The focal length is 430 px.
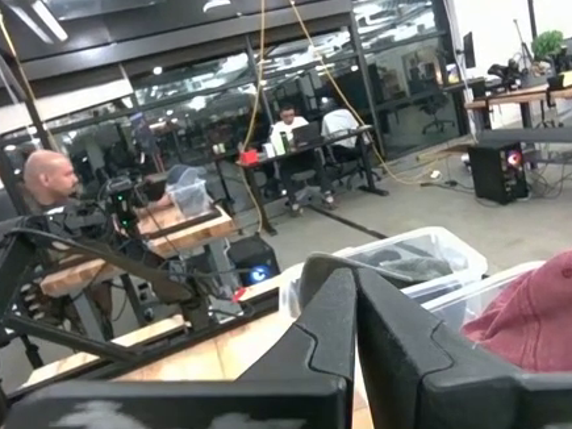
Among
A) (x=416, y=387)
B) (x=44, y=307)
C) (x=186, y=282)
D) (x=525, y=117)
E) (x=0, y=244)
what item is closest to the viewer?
(x=416, y=387)

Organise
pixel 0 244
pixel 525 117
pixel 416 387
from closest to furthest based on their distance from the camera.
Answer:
pixel 416 387
pixel 0 244
pixel 525 117

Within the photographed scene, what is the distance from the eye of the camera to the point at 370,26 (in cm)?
475.4

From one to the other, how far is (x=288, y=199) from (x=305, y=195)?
0.18 m

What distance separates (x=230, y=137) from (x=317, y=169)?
40.33 inches

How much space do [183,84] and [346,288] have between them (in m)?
4.80

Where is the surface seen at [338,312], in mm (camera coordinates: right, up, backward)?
(10, -18, -79)

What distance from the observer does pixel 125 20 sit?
437.5 centimetres

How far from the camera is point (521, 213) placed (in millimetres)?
2996

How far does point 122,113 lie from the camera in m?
4.51

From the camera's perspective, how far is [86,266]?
1.70 metres

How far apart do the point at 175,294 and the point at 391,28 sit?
15.719ft

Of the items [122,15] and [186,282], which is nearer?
[186,282]

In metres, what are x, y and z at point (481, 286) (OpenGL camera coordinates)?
(0.207, -0.076, -0.436)

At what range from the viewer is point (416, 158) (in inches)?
194.73

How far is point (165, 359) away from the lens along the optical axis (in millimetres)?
799

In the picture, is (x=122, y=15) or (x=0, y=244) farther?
(x=122, y=15)

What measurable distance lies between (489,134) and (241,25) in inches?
108.18

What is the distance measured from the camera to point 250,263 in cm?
234.9

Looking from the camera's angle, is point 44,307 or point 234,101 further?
point 234,101

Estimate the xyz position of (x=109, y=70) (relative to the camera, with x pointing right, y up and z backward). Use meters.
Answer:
(-1.748, 1.436, -4.437)

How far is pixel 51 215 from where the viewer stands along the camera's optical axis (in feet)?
1.75

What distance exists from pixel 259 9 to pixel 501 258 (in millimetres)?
3539
